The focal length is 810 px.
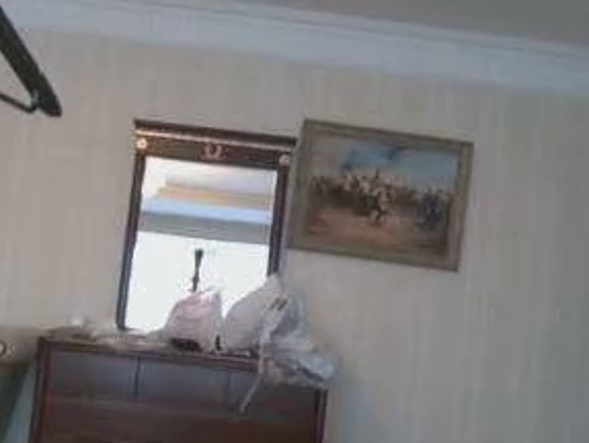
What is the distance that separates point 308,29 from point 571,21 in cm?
116.2

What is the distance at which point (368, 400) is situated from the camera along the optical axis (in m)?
3.618

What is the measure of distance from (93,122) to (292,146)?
2.993ft

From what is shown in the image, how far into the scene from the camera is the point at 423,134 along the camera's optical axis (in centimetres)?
384.0

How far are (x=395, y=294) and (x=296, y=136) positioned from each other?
853 mm

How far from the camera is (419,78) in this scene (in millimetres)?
3882

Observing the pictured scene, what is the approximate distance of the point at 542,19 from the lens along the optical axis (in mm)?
3680

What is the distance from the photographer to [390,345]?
3.669m

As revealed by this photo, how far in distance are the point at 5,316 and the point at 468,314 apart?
2.097 metres

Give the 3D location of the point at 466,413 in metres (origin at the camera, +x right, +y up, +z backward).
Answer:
(0.785, -0.877, -3.648)

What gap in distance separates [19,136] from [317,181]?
1.366 m

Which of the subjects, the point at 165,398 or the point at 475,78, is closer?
the point at 165,398

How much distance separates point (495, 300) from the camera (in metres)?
3.745

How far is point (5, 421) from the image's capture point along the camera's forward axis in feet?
10.874

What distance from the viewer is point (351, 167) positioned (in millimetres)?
3780

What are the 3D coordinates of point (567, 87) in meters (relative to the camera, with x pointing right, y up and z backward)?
(1.286, 0.627, -3.942)

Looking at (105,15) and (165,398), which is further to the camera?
(105,15)

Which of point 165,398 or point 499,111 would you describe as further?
point 499,111

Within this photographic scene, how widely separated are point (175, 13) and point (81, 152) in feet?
2.568

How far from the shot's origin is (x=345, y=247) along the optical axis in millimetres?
3717

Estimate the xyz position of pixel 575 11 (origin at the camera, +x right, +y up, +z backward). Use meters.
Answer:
(1.188, 0.884, -3.564)
